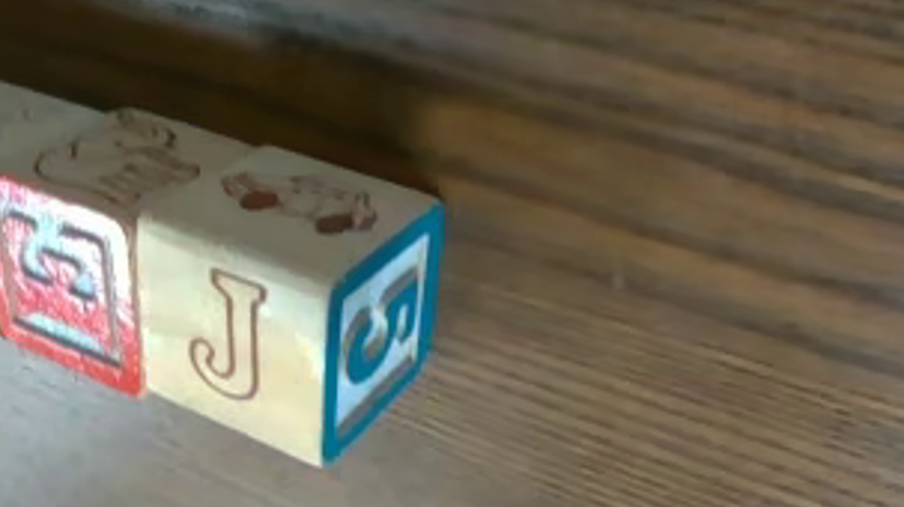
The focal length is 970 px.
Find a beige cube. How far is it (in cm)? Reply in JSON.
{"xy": [290, 249], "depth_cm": 12.0}
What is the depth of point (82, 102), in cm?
16.5
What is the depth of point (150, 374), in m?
0.137
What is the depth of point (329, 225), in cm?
12.6
